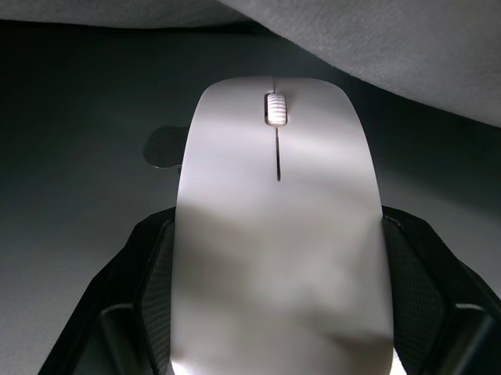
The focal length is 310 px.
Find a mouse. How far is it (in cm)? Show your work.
Location: (280, 276)
Endpoints: (175, 225), (380, 225)
Apparent size = 380 − 175 = 205 px
Real size ≈ 5.5 cm
Distance from the camera = focal length × real size ÷ apparent size = 310 × 5.5 ÷ 205 = 8.3 cm
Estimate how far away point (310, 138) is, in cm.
9.4
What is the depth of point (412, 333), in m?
0.068
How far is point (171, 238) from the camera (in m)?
0.079
